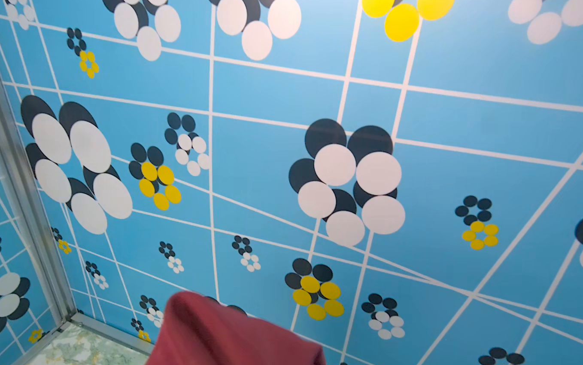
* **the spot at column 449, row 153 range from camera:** 0.349 m
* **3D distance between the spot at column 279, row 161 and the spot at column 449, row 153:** 0.205 m
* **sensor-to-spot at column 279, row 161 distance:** 0.410 m
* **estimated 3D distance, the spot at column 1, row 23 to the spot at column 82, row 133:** 0.199 m
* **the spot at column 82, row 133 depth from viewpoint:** 0.488 m
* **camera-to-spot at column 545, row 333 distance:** 0.396 m
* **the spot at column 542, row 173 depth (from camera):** 0.331 m
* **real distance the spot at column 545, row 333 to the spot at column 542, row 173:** 0.215 m
